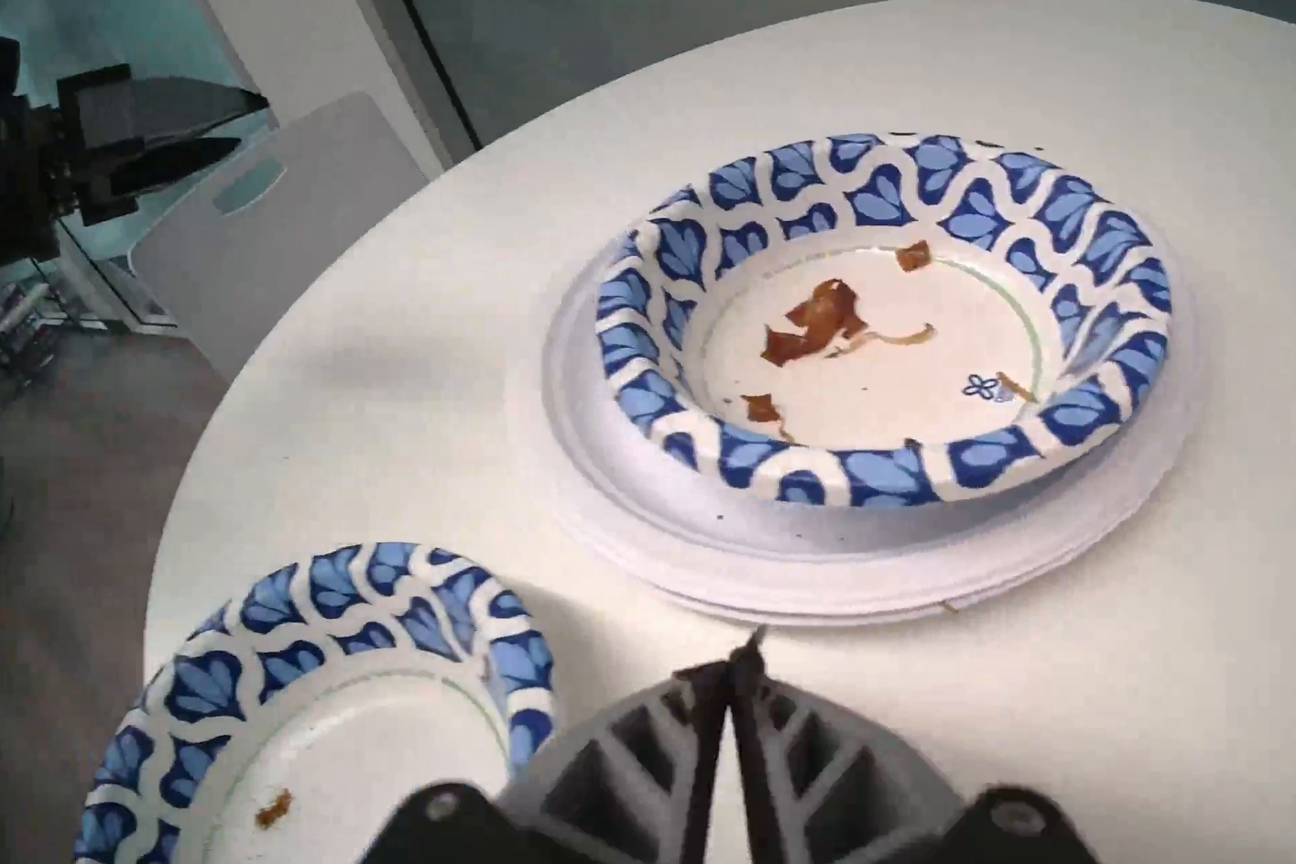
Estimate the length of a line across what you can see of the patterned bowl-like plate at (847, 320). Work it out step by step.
Actual span: about 17.0 cm
Edge pixels: (596, 320), (1170, 320)
Apparent span = 1170 - 596 = 574 px
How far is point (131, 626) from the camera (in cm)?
154.9
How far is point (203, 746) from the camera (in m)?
0.205
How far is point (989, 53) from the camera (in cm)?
47.5
